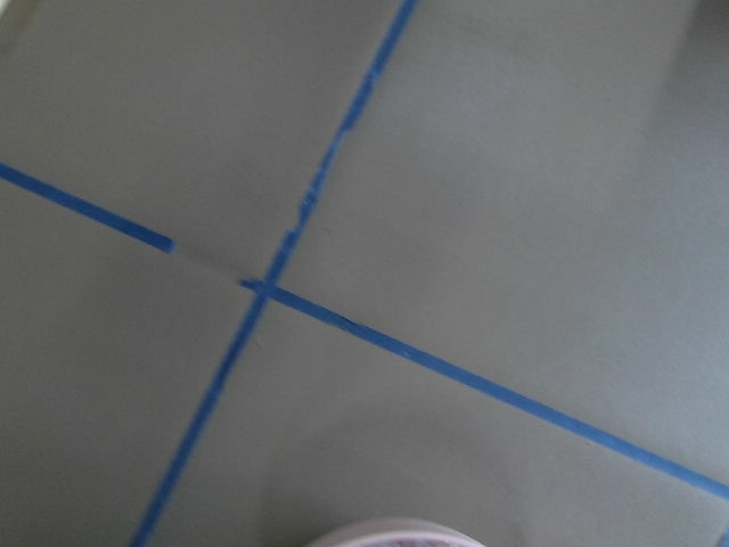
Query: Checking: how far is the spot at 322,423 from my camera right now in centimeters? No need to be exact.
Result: 37 centimeters.
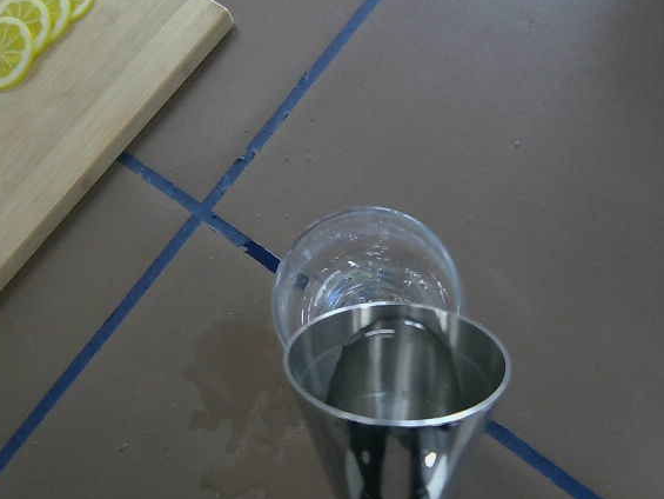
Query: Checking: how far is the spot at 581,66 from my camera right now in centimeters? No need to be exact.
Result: 40 centimeters.
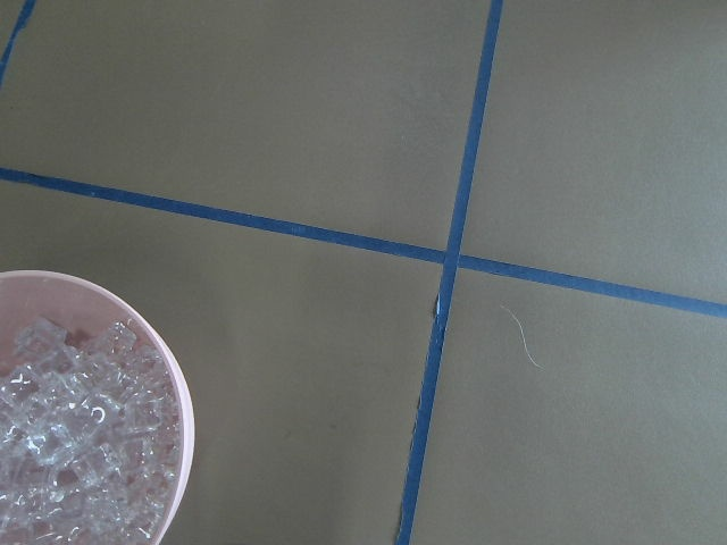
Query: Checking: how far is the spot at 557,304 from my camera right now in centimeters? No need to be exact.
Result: 40 centimeters.
